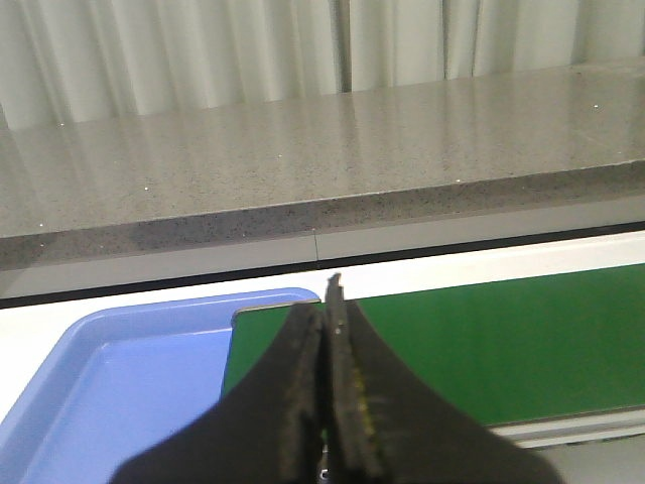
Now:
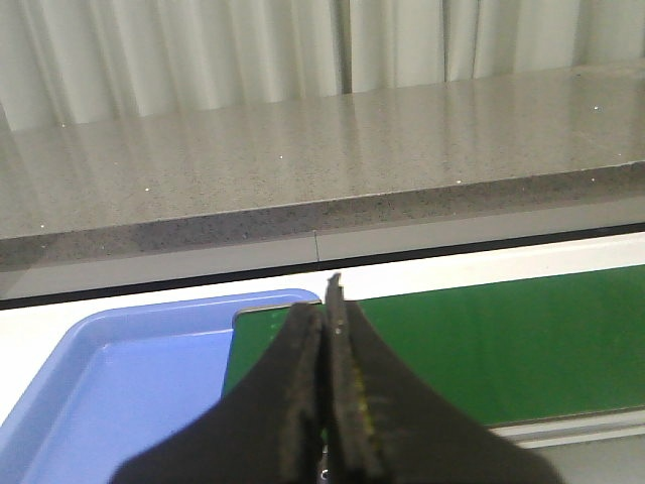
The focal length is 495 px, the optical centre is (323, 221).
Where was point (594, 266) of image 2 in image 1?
[594, 265]
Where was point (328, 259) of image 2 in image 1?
[327, 258]
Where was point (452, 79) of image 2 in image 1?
[451, 77]
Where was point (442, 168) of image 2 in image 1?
[442, 167]
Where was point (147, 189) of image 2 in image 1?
[146, 187]
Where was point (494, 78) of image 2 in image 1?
[494, 76]
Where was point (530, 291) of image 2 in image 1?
[530, 290]
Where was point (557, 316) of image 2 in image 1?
[557, 315]
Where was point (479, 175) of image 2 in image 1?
[478, 174]
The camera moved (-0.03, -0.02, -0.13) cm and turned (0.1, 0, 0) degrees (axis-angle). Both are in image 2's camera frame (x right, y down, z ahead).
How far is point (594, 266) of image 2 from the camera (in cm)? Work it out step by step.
Same point in image 1: (594, 265)
Lens distortion: small
With the camera's turn undone = (594, 265) rotated by (-0.1, 0, 0) degrees = (594, 266)
Parallax in x = 594 - 594 = 0 px, too small to triangulate
Depth by eye ≈ 56.0 cm
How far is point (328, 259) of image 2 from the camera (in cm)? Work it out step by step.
Same point in image 1: (327, 258)
Lens distortion: small
With the camera's turn undone = (327, 258) rotated by (-0.1, 0, 0) degrees = (327, 259)
Parallax in x = 327 - 328 = -1 px, too small to triangulate
Depth by eye ≈ 59.4 cm
